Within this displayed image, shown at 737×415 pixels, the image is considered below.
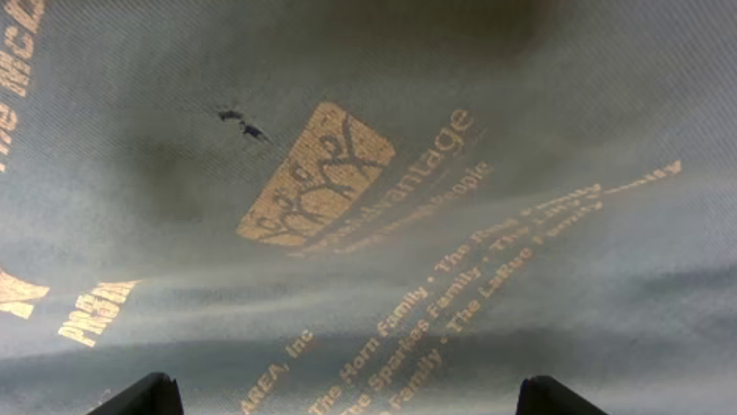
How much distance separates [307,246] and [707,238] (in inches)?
4.43

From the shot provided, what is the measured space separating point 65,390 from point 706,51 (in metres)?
0.207

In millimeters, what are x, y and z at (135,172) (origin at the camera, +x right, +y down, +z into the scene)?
(-49, -7, 106)

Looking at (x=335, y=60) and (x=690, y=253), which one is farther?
(x=690, y=253)

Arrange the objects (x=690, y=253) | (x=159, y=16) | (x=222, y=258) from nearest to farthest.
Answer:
(x=159, y=16)
(x=222, y=258)
(x=690, y=253)

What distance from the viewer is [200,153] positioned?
103 millimetres

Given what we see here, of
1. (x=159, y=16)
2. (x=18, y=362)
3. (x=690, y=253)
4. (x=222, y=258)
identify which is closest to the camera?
(x=159, y=16)

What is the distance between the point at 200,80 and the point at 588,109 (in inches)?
3.00

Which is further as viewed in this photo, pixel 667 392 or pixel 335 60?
pixel 667 392

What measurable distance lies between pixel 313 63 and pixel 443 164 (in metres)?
0.034

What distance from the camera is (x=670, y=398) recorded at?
0.181 meters

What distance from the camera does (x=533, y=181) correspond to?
0.385ft

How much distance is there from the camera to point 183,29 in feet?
0.286

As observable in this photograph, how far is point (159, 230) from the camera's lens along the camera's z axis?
11.7 centimetres

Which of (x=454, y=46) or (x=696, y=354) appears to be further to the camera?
(x=696, y=354)

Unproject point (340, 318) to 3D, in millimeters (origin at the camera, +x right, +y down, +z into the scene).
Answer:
(-9, 35, 160)

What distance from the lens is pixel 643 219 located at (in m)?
0.143

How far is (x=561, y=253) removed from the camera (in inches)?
5.90

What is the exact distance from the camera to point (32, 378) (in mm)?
173

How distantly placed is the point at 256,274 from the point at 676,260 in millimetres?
123

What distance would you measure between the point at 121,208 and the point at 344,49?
0.063 metres

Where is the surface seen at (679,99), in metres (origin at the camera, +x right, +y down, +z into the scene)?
(0.064, -0.022, 0.107)

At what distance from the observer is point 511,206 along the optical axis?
0.420 feet
